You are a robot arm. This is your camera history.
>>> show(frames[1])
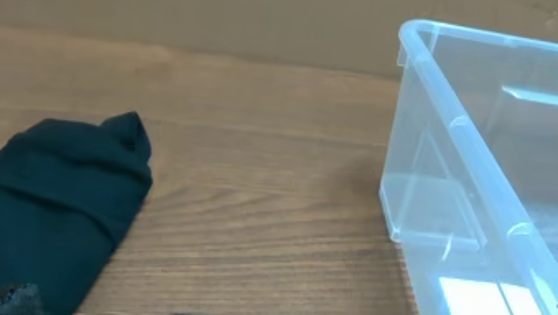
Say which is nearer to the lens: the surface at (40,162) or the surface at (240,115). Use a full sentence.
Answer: Between the surface at (240,115) and the surface at (40,162), the nearer to the camera turns out to be the surface at (40,162).
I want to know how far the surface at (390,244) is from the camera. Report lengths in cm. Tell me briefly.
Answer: The surface at (390,244) is at a depth of 38.4 cm.
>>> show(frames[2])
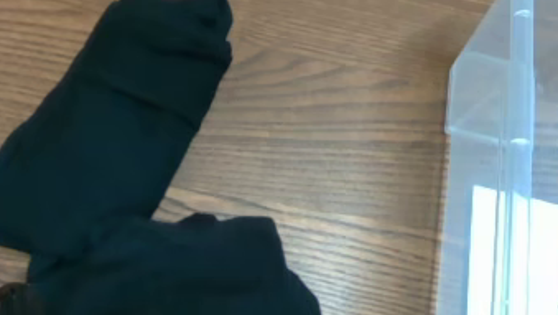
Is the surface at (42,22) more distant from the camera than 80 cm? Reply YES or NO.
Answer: NO
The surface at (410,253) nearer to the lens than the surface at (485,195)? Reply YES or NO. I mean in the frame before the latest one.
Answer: NO
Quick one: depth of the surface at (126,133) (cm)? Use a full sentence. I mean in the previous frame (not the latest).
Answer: The surface at (126,133) appears at a camera distance of 36.5 cm.
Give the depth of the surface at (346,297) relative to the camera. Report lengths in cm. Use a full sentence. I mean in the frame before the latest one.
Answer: In camera coordinates, the surface at (346,297) has a depth of 33.5 cm.
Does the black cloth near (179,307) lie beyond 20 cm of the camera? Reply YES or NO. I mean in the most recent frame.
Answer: YES
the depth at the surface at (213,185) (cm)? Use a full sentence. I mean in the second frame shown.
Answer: The camera sees the surface at (213,185) at a depth of 37.5 cm.
